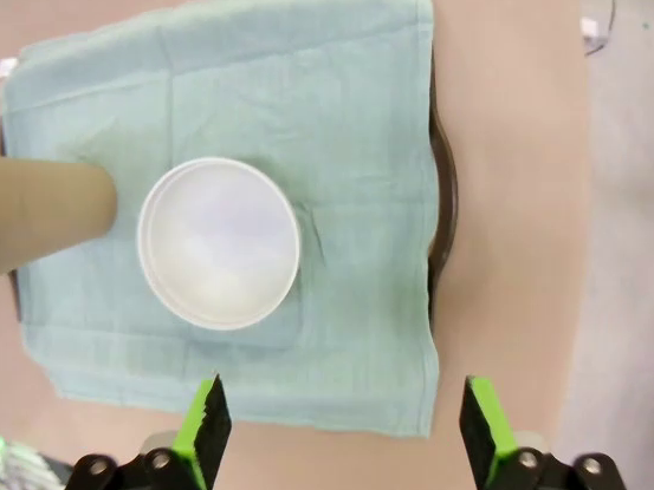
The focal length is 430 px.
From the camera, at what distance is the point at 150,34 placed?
11.36 inches

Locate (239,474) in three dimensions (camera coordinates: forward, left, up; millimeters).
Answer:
(368, 86, -220)

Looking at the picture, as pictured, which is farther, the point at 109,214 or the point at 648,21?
the point at 648,21

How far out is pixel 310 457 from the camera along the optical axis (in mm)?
353

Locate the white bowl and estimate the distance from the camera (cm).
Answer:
(218, 241), 31.4 cm

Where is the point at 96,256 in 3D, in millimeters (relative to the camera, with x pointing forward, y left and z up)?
(348, 207, -9)

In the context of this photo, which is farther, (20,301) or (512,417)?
(20,301)

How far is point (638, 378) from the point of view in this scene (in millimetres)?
1159

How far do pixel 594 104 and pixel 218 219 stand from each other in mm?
1236

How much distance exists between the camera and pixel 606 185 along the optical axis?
43.45 inches

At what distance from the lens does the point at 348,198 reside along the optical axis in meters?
0.31

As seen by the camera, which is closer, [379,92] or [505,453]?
[505,453]

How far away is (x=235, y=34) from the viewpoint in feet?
0.94

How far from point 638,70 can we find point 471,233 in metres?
1.26

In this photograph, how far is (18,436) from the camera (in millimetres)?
419

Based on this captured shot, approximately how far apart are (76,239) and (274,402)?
209 millimetres

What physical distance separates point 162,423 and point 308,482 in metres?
0.15

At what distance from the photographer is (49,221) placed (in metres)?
0.24
